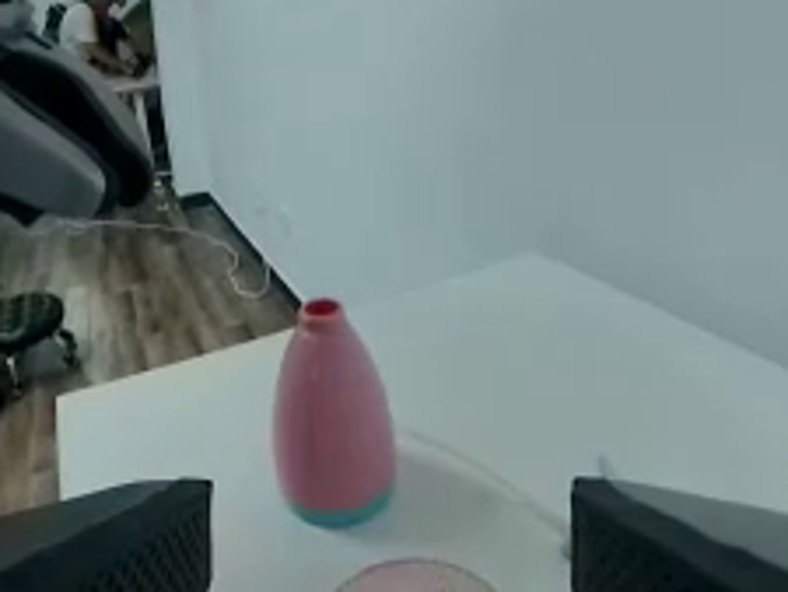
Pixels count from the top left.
Input: is the pink bottle-shaped container thinner than 200 millimeters across
Return a boolean.
Output: true
Input: What distance is the pink bottle-shaped container from the camera at? Tell me briefly.
Output: Roughly 305 millimeters from the viewpoint.
